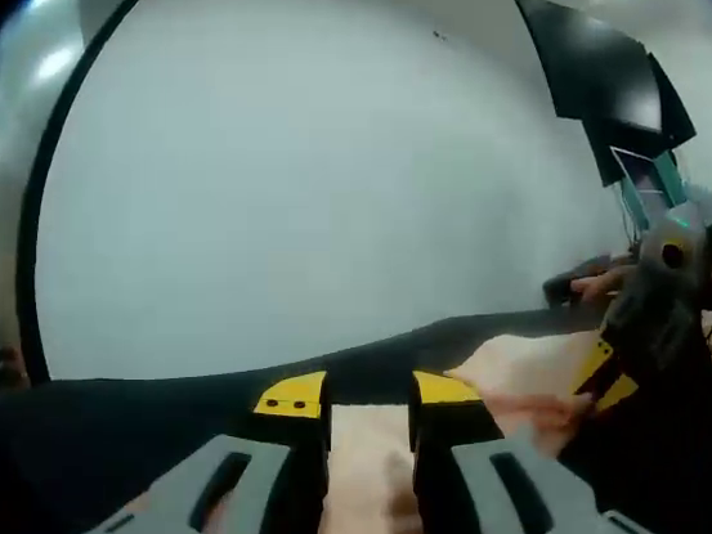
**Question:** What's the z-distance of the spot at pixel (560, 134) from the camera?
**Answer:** About 1.597 m.

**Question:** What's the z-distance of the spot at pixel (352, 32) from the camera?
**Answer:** About 0.870 m.

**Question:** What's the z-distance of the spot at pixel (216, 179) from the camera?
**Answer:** About 0.585 m.

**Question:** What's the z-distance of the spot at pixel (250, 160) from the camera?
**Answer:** About 0.630 m.

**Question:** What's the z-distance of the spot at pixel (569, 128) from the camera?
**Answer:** About 1.633 m.

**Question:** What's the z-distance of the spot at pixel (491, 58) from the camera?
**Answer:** About 1.426 m.

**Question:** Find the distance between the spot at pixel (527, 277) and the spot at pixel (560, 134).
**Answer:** roughly 1.558 m

